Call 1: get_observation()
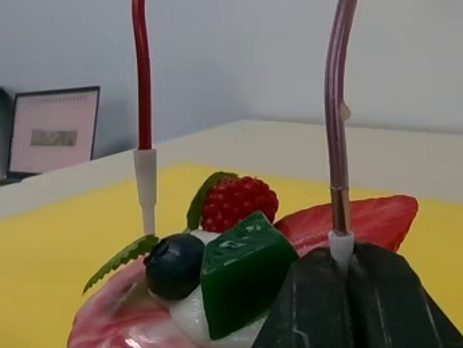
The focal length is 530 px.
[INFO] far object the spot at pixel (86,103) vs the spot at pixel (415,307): The spot at pixel (86,103)
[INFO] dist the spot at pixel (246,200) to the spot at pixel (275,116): 75 cm
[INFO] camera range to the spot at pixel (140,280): 13 cm
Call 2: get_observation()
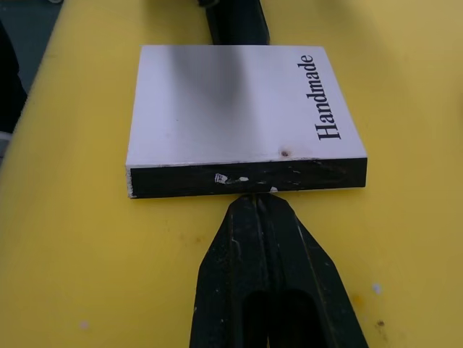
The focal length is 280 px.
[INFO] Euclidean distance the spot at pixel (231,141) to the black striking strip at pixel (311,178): 3 cm
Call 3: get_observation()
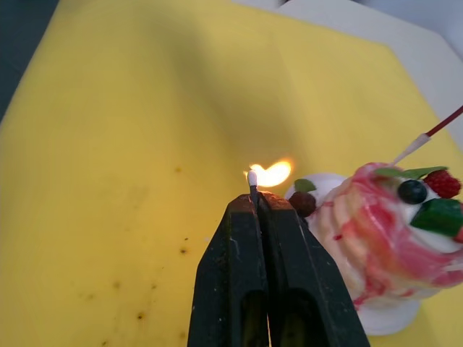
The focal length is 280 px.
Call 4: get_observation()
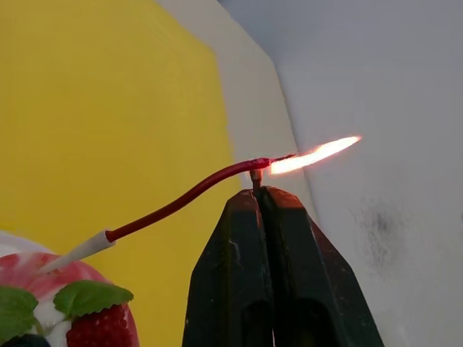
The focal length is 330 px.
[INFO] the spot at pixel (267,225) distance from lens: 8 cm
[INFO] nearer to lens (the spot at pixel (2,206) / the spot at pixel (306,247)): The spot at pixel (306,247)
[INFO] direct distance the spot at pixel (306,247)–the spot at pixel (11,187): 18 cm
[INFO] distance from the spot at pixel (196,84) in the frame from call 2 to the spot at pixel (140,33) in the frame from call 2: 5 cm
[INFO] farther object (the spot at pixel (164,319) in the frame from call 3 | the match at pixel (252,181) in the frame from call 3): The spot at pixel (164,319) in the frame from call 3
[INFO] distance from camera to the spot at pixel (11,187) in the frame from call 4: 18 cm
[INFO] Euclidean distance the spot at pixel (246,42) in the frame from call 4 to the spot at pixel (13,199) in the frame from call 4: 59 cm
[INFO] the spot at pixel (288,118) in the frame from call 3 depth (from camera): 28 cm
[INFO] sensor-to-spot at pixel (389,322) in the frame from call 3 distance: 18 cm
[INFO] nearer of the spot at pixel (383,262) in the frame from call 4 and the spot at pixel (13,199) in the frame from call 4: The spot at pixel (13,199) in the frame from call 4
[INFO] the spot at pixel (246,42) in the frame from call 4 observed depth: 67 cm
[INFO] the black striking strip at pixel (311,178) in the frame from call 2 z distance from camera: 10 cm
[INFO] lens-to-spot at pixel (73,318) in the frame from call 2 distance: 8 cm
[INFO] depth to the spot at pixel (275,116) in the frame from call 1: 88 cm
